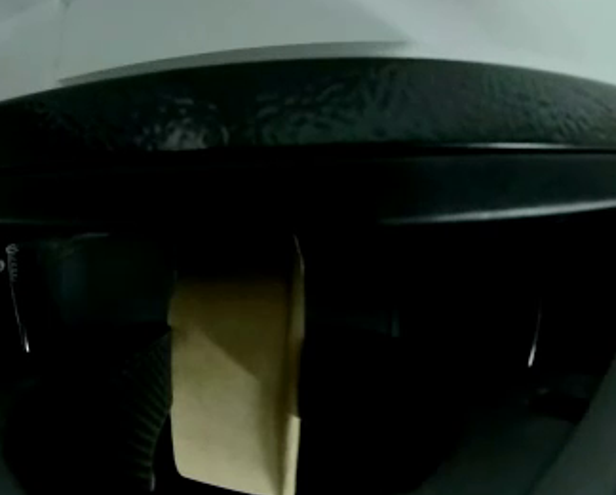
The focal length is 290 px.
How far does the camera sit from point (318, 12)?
31.2 cm

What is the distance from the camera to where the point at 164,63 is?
0.300m

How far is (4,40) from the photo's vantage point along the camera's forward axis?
0.218 metres

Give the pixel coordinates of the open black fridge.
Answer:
(339, 117)

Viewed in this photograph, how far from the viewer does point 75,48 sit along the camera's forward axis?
25.8 centimetres

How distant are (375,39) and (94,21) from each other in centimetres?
41.9

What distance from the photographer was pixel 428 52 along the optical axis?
0.356 m

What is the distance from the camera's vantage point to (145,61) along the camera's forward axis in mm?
287

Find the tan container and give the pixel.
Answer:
[227, 383]

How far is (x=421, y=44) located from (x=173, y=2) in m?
0.363

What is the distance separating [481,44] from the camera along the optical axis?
0.359 m

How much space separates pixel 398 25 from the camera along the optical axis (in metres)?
0.332

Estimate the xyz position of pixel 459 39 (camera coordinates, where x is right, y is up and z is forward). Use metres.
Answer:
(0.244, 0.286, 0.351)

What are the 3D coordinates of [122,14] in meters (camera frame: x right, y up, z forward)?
(-0.252, 0.331, 0.263)
